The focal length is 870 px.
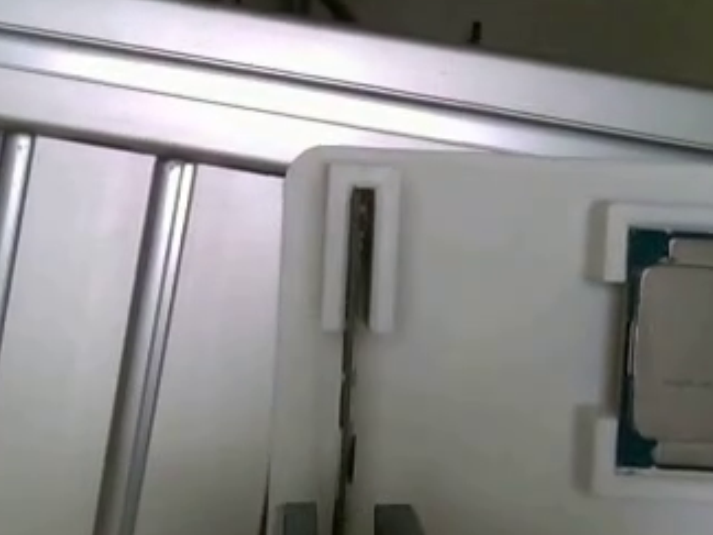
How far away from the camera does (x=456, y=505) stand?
0.21m

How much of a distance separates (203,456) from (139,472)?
1.6 cm

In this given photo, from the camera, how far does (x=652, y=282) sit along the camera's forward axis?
19.4cm

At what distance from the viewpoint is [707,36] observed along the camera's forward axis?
3.532ft

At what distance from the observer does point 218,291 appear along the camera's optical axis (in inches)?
8.16

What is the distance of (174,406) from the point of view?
0.21 meters

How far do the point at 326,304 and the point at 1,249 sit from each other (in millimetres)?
84

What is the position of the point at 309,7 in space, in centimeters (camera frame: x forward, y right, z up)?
(72.8, -4.1, 22.2)

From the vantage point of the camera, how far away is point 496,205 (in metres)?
0.20

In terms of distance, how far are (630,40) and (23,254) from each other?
1.00 m

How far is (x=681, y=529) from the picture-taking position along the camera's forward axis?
20.8cm

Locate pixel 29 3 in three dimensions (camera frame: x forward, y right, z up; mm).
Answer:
(201, -79, 64)

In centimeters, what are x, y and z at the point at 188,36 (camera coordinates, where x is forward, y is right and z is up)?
(20.4, -4.1, 5.6)

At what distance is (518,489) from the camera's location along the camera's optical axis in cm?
20.6

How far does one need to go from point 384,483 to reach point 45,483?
0.08 m

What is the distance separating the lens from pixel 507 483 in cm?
20.6

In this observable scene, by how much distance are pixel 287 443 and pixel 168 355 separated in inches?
1.38

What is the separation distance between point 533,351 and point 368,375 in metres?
0.04
